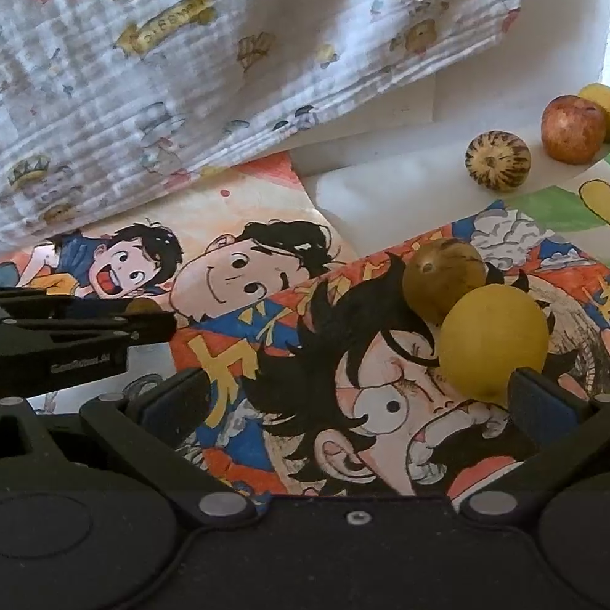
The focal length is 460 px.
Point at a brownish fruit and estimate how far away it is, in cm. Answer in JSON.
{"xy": [445, 278], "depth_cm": 24.4}
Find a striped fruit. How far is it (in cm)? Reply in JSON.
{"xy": [497, 161], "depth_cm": 33.7}
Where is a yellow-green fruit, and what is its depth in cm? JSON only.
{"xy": [494, 341], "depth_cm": 20.3}
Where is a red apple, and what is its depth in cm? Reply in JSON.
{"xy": [573, 136], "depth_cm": 36.5}
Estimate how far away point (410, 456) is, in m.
0.206
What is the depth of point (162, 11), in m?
0.237
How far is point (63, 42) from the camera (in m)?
0.222
